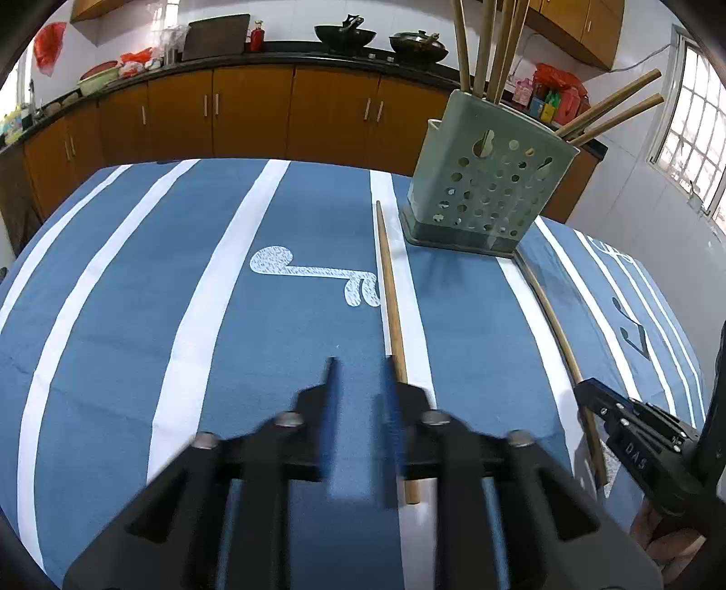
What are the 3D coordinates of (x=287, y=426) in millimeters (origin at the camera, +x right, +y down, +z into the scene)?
(-22, 39, 75)

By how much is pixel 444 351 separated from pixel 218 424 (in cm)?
14.4

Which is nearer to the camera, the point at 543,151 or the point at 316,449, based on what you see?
the point at 316,449

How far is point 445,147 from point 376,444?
0.659 ft

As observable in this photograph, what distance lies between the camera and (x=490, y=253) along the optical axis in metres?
0.264

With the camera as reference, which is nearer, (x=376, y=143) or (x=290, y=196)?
(x=290, y=196)

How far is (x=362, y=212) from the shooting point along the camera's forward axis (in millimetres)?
269

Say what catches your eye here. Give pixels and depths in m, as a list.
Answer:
- perforated green plastic holder [486,186]: 0.206 m

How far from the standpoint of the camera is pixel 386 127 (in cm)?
114.5

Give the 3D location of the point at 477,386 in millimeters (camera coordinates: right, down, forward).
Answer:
(75, 60, 163)

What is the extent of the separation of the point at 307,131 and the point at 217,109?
45.9 centimetres

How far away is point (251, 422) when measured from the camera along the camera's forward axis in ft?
0.408

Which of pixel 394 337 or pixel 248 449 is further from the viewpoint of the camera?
pixel 394 337

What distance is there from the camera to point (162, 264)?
178 millimetres

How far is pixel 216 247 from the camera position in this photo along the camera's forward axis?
0.659ft

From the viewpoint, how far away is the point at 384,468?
12.2 centimetres

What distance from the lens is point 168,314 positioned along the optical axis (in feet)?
0.501

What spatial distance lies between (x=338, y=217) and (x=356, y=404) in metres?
0.175
